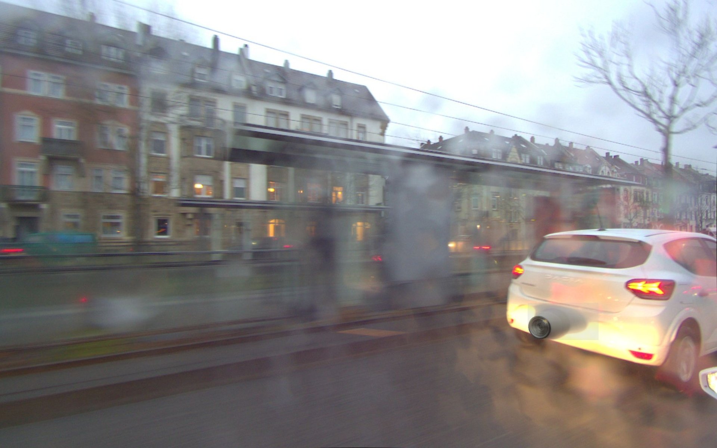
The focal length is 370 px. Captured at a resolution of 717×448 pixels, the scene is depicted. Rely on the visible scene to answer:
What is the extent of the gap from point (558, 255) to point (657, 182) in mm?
10940

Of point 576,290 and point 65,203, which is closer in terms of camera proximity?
point 576,290

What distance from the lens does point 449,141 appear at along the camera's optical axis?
19.9 ft

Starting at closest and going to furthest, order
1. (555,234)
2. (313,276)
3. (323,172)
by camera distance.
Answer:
(555,234) → (323,172) → (313,276)

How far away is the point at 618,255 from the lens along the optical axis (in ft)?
10.9

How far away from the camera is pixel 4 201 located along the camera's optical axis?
26860mm

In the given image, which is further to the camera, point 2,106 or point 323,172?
point 2,106

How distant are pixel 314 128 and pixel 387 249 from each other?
2.05 m

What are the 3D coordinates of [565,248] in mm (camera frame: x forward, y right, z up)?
(3485, 1932, -197)

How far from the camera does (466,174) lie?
20.1ft

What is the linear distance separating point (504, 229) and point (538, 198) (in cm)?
175

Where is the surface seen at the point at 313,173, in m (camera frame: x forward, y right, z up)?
(5.22, -0.67, 0.73)

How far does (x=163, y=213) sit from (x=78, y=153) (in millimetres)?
7454

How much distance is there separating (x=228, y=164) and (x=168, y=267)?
25002mm

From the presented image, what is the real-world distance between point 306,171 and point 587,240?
3.41 m

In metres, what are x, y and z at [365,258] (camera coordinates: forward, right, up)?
(5.59, 0.06, -0.46)

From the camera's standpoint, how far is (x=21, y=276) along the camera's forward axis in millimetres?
10494

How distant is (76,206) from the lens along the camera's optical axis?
96.8 feet

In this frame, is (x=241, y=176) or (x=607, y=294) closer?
(x=607, y=294)

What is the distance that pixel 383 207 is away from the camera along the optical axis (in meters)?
5.74

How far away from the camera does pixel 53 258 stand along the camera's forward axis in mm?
13292

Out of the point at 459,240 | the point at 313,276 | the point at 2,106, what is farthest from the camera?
the point at 2,106

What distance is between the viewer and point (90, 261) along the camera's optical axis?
13.8 metres
